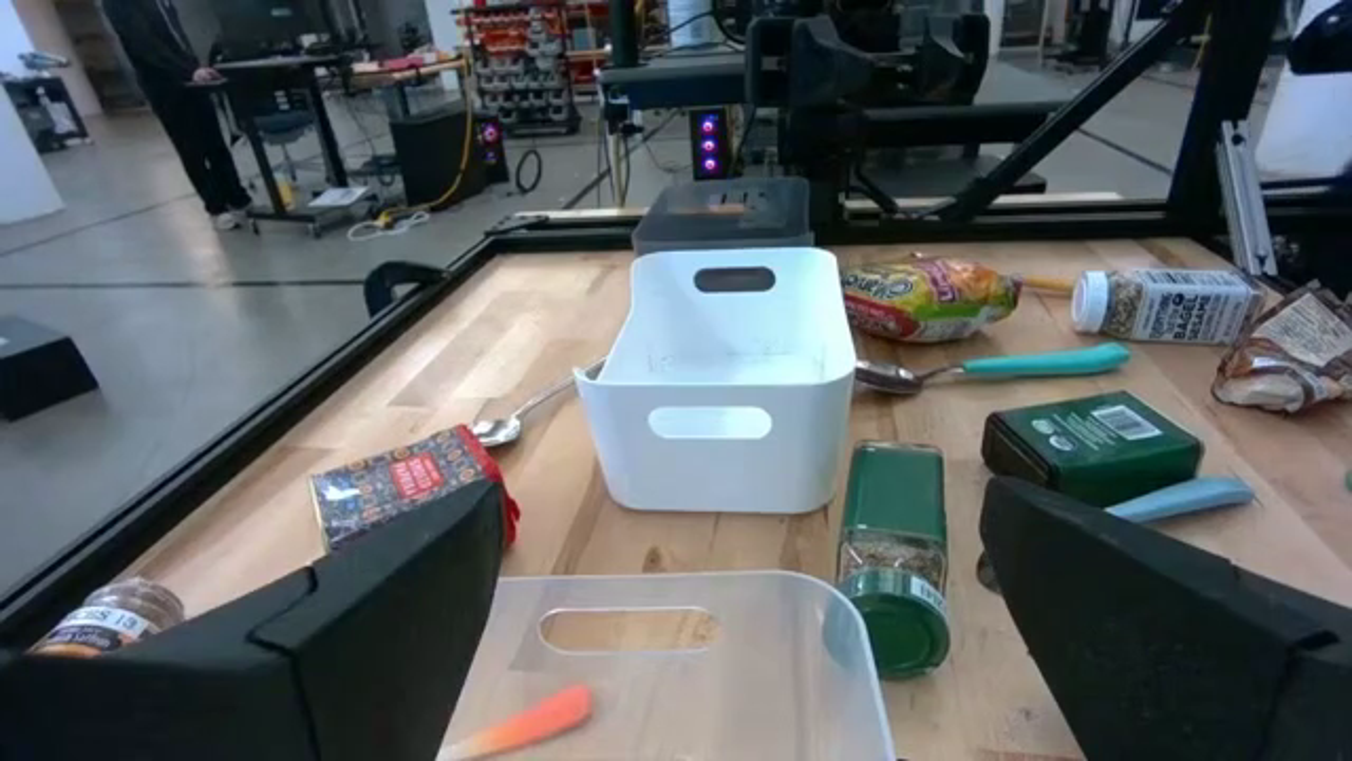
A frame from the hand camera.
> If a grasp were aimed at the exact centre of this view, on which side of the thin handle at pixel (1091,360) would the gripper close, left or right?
Left.
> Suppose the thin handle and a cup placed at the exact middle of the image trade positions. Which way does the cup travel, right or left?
Right.
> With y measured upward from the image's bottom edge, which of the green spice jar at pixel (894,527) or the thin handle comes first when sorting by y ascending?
The green spice jar.
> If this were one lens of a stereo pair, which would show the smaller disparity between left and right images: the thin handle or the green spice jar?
The thin handle.
